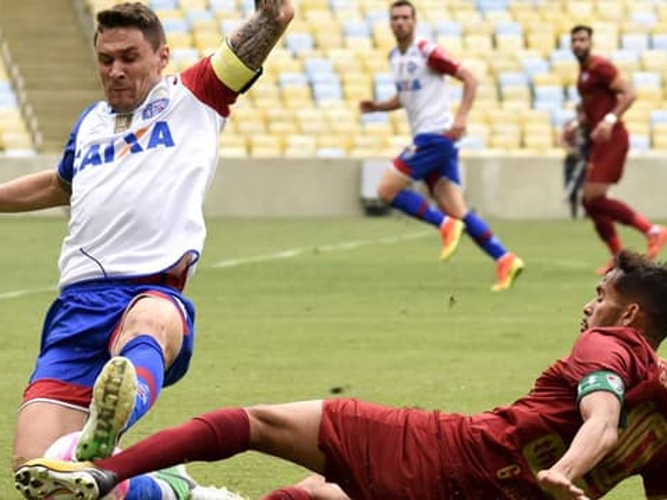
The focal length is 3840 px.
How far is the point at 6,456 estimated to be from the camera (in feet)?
47.5

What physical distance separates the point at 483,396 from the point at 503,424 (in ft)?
22.0

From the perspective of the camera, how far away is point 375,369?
19829 millimetres

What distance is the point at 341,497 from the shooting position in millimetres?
11422

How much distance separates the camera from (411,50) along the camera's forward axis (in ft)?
106

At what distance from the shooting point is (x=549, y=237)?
44.3 metres

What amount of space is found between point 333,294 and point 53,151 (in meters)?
27.5

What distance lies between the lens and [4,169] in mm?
52386

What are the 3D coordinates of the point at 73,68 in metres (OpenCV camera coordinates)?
(-4.09, -2.84, 60.26)

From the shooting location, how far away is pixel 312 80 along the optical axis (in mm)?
58718

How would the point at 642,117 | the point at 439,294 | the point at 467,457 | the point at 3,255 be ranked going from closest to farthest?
the point at 467,457 < the point at 439,294 < the point at 3,255 < the point at 642,117

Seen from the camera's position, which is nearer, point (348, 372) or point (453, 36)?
point (348, 372)

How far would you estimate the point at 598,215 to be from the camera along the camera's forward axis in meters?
33.8

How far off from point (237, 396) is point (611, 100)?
53.8 ft

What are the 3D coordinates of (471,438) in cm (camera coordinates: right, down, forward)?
(39, 53, 1085)

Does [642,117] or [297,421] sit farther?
[642,117]

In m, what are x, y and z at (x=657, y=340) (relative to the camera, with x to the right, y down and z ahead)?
(0.94, 0.26, 11.11)

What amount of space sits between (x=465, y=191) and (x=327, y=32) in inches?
290

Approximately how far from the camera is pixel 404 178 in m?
32.1

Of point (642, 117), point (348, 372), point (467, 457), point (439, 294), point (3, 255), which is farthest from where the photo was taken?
point (642, 117)

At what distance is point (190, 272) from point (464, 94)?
1925 cm

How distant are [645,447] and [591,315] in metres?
0.55

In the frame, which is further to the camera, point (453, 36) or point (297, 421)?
point (453, 36)
